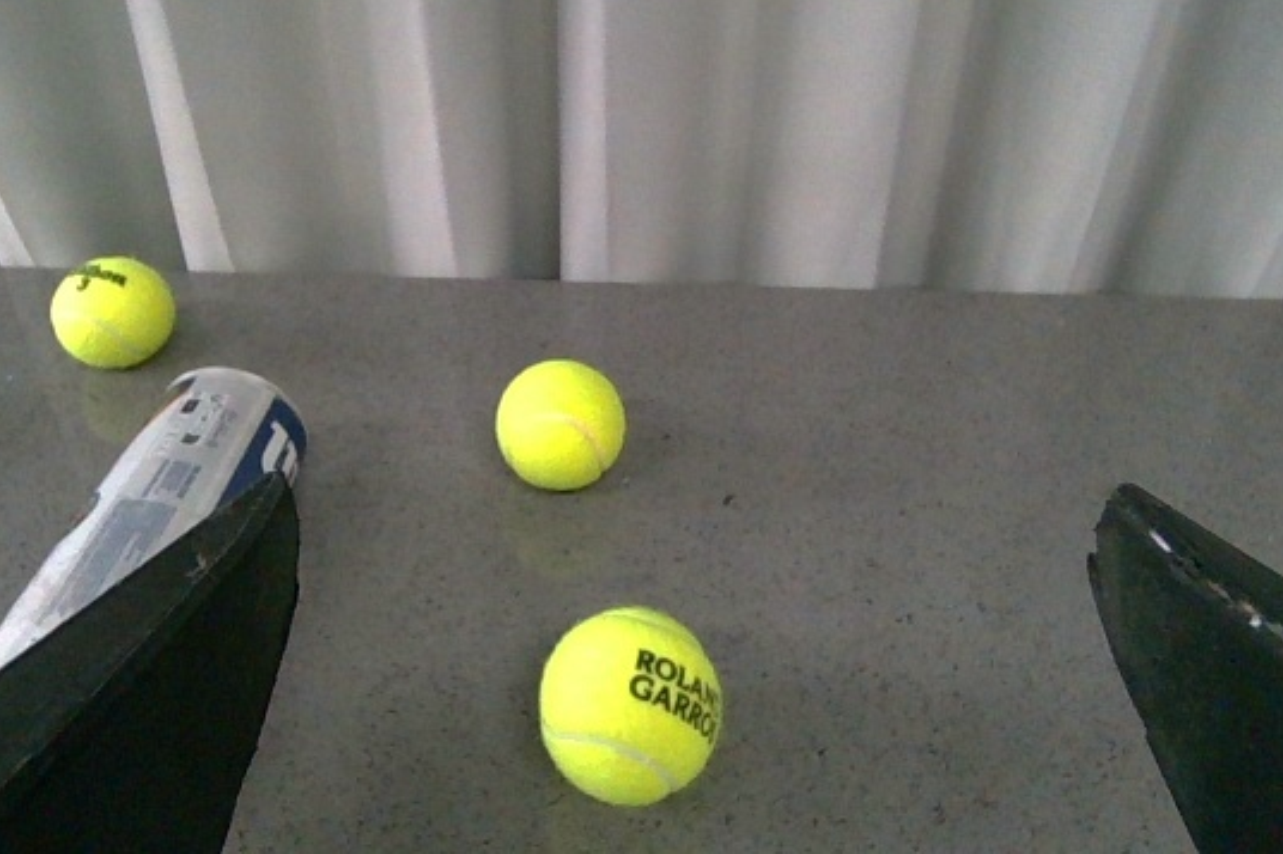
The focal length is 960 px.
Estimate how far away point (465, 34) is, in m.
0.613
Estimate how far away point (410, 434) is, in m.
0.547
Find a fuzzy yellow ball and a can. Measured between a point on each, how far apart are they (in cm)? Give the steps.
Fuzzy yellow ball: at (113, 305), depth ≈ 56.9 cm
Can: at (226, 429), depth ≈ 43.6 cm
Difference in the image plane ≈ 13.3 cm
Depth difference = 56.9 − 43.6 = 13.3 cm
Distance = √(difference in the image plane² + depth difference²) = √(13.3² + 13.3²) = 18.8 cm
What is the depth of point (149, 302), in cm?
58.7
